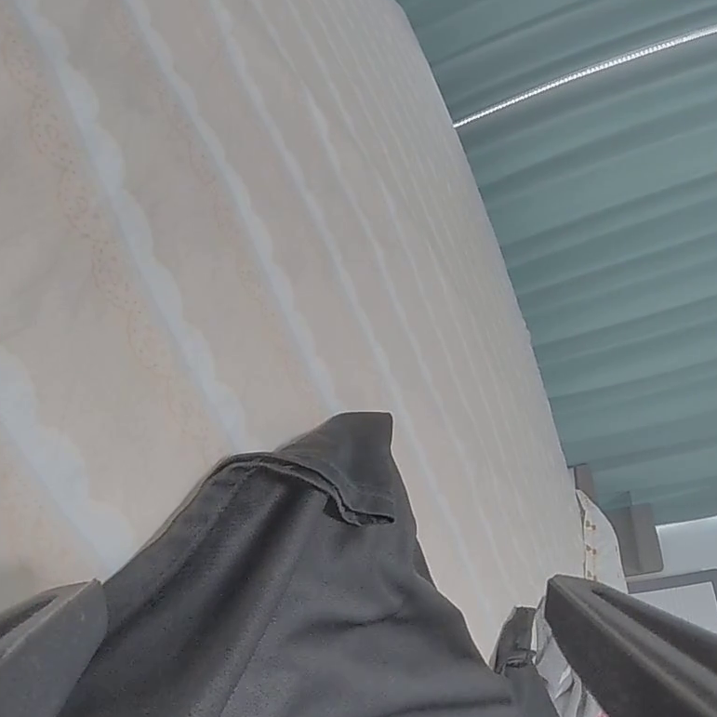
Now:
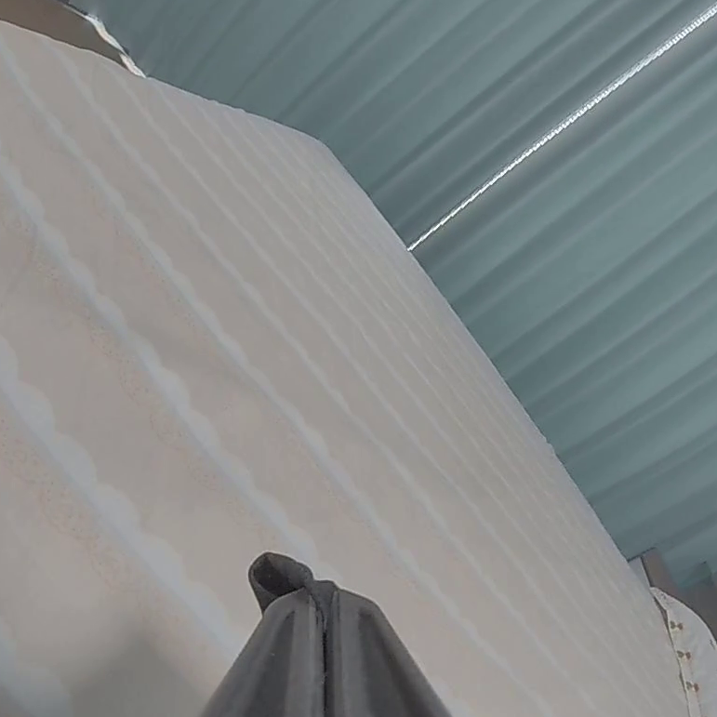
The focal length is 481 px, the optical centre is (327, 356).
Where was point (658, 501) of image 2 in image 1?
[603, 422]
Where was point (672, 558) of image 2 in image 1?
[600, 479]
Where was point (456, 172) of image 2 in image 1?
[510, 73]
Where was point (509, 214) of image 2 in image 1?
[547, 125]
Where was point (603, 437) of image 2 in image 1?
[572, 347]
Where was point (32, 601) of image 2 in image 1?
[254, 190]
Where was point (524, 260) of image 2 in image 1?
[549, 170]
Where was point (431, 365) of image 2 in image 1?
[455, 214]
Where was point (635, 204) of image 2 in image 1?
[662, 152]
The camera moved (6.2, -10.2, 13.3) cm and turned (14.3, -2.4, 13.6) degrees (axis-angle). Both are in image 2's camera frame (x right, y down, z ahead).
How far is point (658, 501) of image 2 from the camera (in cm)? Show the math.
In image 1: (603, 422)
Lens distortion: too large to triangulate
Depth by eye ≈ 134.3 cm
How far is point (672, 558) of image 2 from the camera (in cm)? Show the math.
In image 1: (600, 479)
Lens distortion: too large to triangulate
Depth by eye ≈ 137.9 cm
